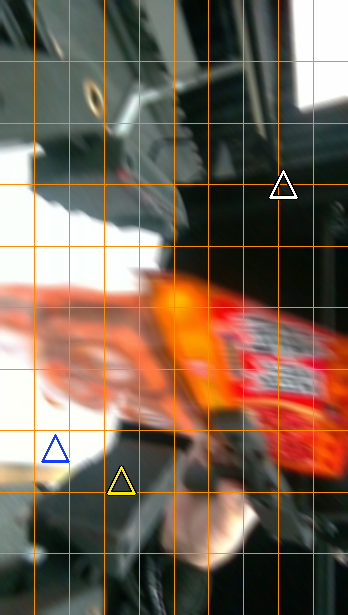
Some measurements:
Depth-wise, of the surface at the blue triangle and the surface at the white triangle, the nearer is the surface at the blue triangle.
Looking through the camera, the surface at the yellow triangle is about 8.2 cm away.
